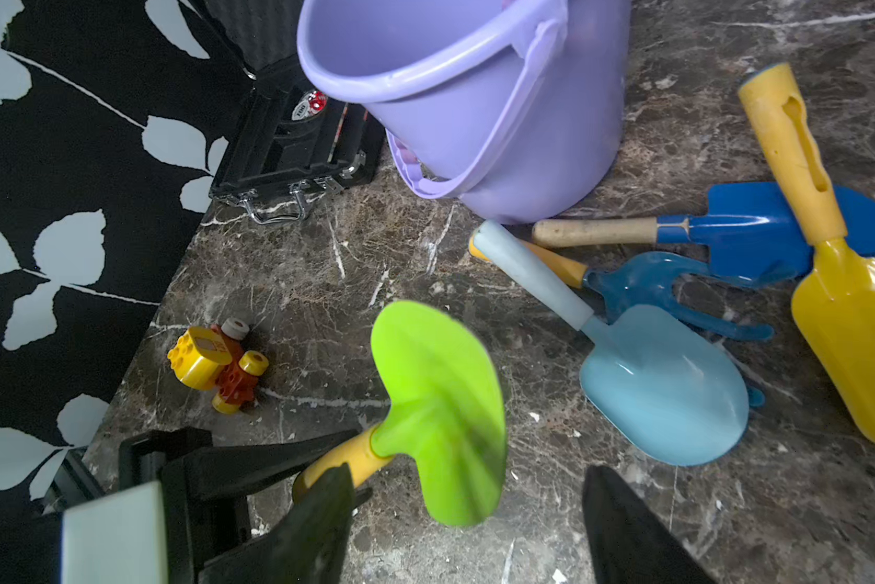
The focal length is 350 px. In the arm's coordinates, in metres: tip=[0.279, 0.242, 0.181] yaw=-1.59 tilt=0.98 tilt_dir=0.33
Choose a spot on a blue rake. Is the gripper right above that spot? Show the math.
Blue rake: pixel (649, 281)
Spot straight below the gripper: (581, 465)
Gap right in the picture ≈ 0.061 m
Gap up in the picture ≈ 0.108 m
Picture right, in the arm's axes = (cos(yaw), sin(yaw)) = (cos(-1.59), sin(-1.59)) = (-0.019, -1.000)
Picture up, in the arm's axes = (-sin(yaw), cos(yaw)) = (1.000, -0.019)
Move = gap right × picture right + gap up × picture up = 0.061 × (-0.019, -1.000) + 0.108 × (1.000, -0.019) = (0.107, -0.063) m
Target = tip + move = (0.279, 0.242) + (0.107, -0.063) = (0.386, 0.179) m
Distance to move = √(0.107² + (-0.063)²) = 0.124 m
Lined up (within 0.02 m)? 0.124 ≥ 0.02, so no
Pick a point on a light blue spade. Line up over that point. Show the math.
Light blue spade: pixel (663, 381)
Spot straight below the gripper: (581, 465)
Gap right in the picture ≈ 0.057 m
Gap up in the picture ≈ 0.046 m
Picture right, in the arm's axes = (cos(yaw), sin(yaw)) = (cos(-1.59), sin(-1.59)) = (-0.019, -1.000)
Picture up, in the arm's axes = (-sin(yaw), cos(yaw)) = (1.000, -0.019)
Move = gap right × picture right + gap up × picture up = 0.057 × (-0.019, -1.000) + 0.046 × (1.000, -0.019) = (0.045, -0.058) m
Target = tip + move = (0.279, 0.242) + (0.045, -0.058) = (0.324, 0.184) m
Distance to move = √(0.045² + (-0.058)²) = 0.073 m
Already lined up (within 0.02 m)? 0.073 ≥ 0.02, so no
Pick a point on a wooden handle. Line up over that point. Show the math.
Wooden handle: pixel (610, 232)
Spot straight below the gripper: (581, 465)
Gap right in the picture ≈ 0.042 m
Gap up in the picture ≈ 0.145 m
Picture right, in the arm's axes = (cos(yaw), sin(yaw)) = (cos(-1.59), sin(-1.59)) = (-0.019, -1.000)
Picture up, in the arm's axes = (-sin(yaw), cos(yaw)) = (1.000, -0.019)
Move = gap right × picture right + gap up × picture up = 0.042 × (-0.019, -1.000) + 0.145 × (1.000, -0.019) = (0.144, -0.045) m
Target = tip + move = (0.279, 0.242) + (0.144, -0.045) = (0.423, 0.197) m
Distance to move = √(0.144² + (-0.045)²) = 0.151 m
Already lined up (within 0.02 m)? 0.151 ≥ 0.02, so no
